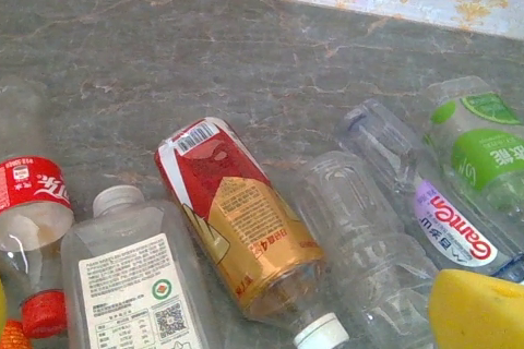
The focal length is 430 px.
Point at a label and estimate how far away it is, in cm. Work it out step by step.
Location: (143, 337)
Edge pixels: (88, 330), (186, 298)
Size in the image = sqrt((186 - 88)^2 + (330 - 298)^2) = 103 px
Real size: about 6.0 cm
Distance from the camera = focal length * real size / size in the image = 430 * 6.0 / 103 = 25.0 cm
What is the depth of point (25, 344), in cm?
26.0
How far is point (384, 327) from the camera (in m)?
0.242
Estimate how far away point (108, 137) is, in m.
0.418
